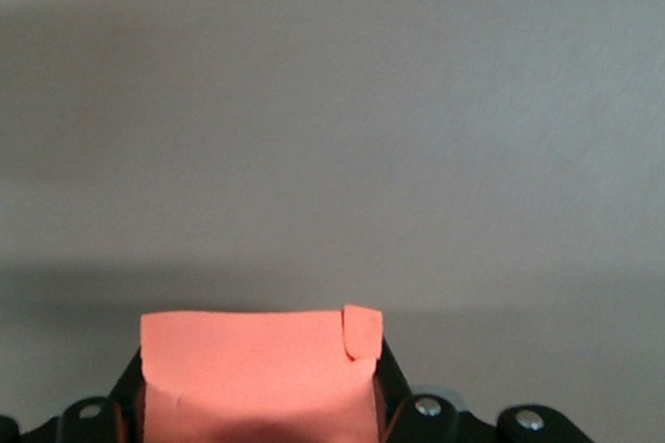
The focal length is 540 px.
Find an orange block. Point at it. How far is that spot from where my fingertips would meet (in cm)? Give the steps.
Where the fingertips would meet: pixel (267, 353), depth ≈ 16.4 cm
Orange block: pixel (261, 401), depth ≈ 12.1 cm
Forward = object depth − fingertip depth = 12.1 − 16.4 = -4.3 cm
Right of the fingertips ≈ 0.1 cm
Down from the fingertips ≈ -0.4 cm
Distance = √(forward² + right² + down²) = √((-4.3)² + 0.1² + (-0.4)²) = 4.3 cm
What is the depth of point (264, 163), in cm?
26.7
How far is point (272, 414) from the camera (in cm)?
12.0
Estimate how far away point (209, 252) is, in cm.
26.7
